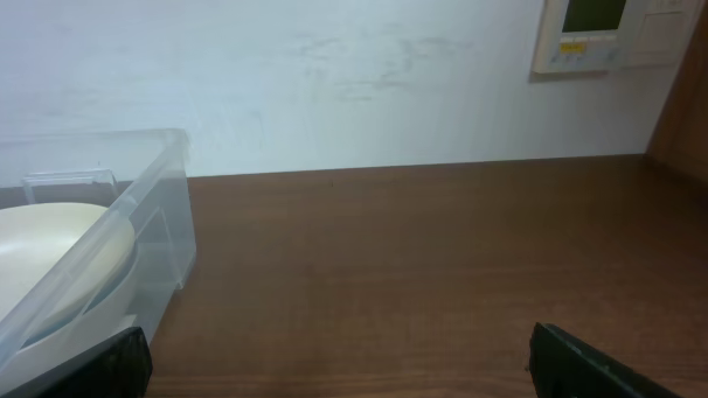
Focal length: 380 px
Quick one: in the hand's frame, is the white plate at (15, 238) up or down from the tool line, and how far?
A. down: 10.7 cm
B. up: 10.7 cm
A. down: 10.7 cm
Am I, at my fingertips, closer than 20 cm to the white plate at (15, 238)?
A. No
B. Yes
A. No
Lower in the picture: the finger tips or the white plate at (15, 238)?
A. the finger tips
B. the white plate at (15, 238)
A. the finger tips
